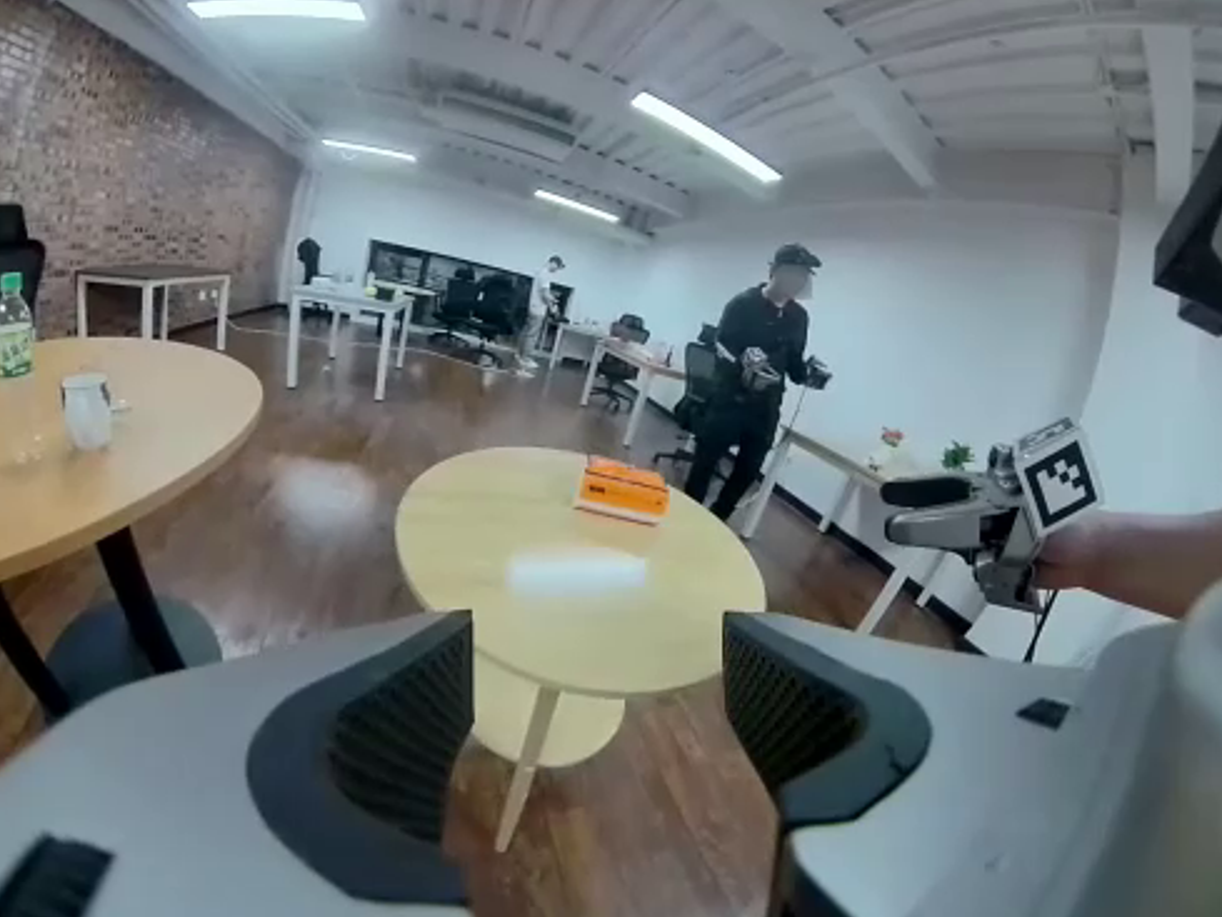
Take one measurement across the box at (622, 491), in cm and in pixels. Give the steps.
Real size: about 15.3 cm
Endpoints: (582, 481), (669, 503)
Apparent size = sqrt((669 - 582)^2 + (503 - 481)^2) = 90 px
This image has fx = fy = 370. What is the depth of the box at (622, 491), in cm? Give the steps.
Depth = focal length * real size / apparent size = 370 * 15.3 / 90 = 62.9 cm
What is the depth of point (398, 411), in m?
2.536
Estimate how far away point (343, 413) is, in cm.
222.7
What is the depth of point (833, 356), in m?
2.805
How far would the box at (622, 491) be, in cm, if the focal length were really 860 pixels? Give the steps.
Depth = focal length * real size / apparent size = 860 * 15.3 / 90 = 146.2 cm
